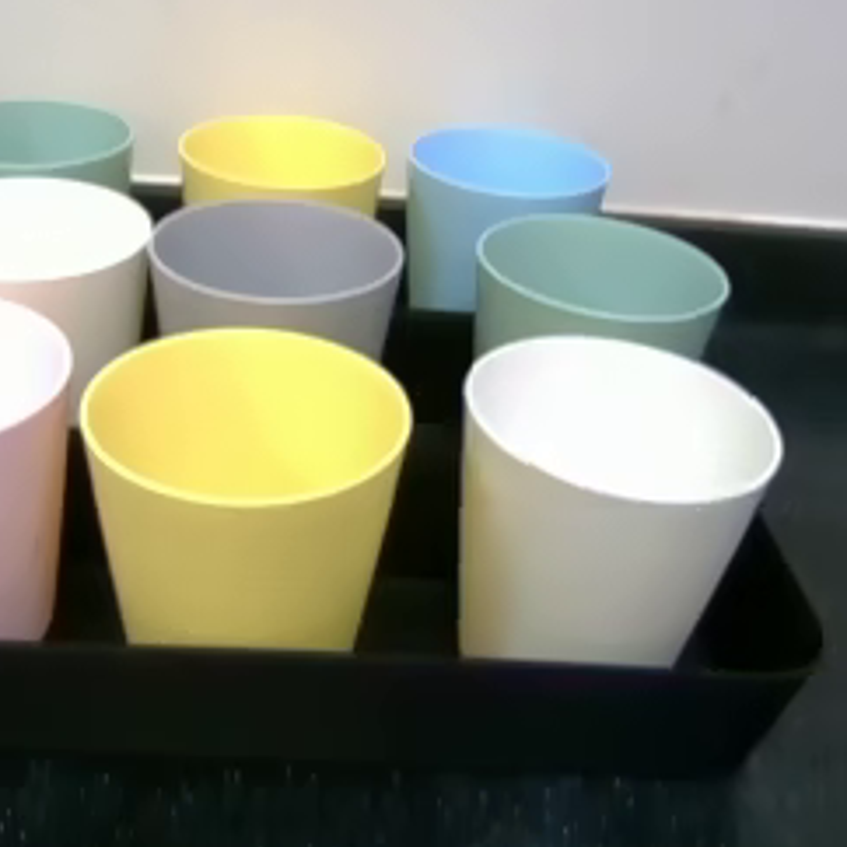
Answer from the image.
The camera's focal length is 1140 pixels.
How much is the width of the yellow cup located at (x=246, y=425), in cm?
approximately 6.9 centimeters
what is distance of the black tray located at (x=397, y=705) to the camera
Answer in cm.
approximately 28.3 centimeters
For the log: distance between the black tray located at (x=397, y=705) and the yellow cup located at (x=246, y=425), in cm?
approximately 8.7 centimeters
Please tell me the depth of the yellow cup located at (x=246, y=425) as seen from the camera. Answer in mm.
approximately 313 millimeters
